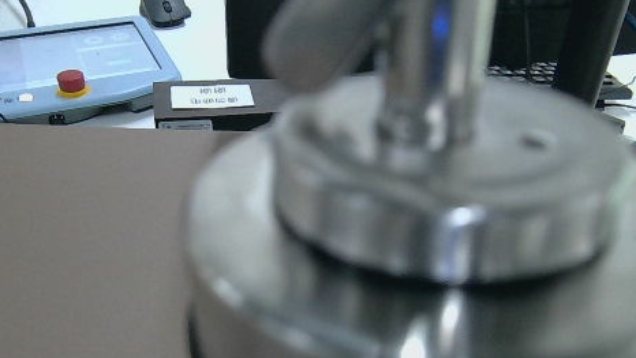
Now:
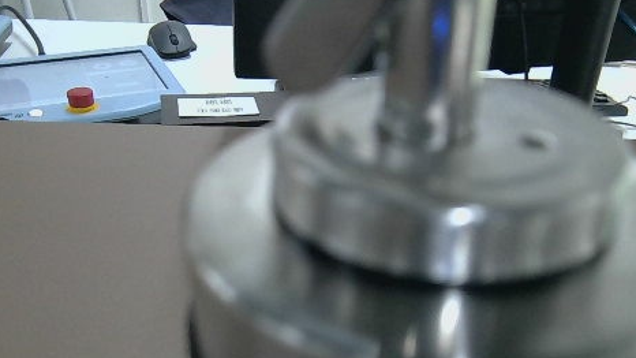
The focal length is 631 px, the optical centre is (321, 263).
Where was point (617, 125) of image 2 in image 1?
[621, 109]
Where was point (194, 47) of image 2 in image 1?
[188, 13]
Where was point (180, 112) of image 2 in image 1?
[173, 103]
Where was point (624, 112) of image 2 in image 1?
[628, 95]
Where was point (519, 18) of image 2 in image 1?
[522, 15]
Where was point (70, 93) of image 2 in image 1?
[60, 77]
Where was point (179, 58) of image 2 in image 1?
[173, 26]
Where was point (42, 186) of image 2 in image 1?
[33, 204]
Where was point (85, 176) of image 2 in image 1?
[76, 193]
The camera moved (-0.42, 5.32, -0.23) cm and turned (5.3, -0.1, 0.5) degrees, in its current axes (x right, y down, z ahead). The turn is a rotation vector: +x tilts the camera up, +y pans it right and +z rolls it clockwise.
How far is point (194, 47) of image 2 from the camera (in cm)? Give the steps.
Same point in image 1: (188, 13)
Lens distortion: small
Without the rotation = (188, 13) rotated by (-5.3, 0.1, -0.5) degrees = (191, 80)
Disparity in y = 80 − 47 = 33 px
Pixels from centre = 80 − 263 = -183 px
Depth = (focal length × move down − pixels from centre × move ahead) ÷ disparity = (631 × 5.32 − (-183) × (-0.23)) ÷ 33 = (3356.92 − 42.09) ÷ 33 = 3314.83 ÷ 33 = 100.4 cm
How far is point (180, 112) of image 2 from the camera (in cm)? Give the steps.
Same point in image 1: (173, 103)
Lens distortion: small
Without the rotation = (173, 103) rotated by (-5.3, 0.1, -0.5) degrees = (176, 165)
Disparity in y = 165 − 112 = 53 px
Pixels from centre = 165 − 263 = -98 px
Depth = (focal length × move down − pixels from centre × move ahead) ÷ disparity = (631 × 5.32 − (-98) × (-0.23)) ÷ 53 = (3356.92 − 22.54) ÷ 53 = 3334.38 ÷ 53 = 62.9 cm
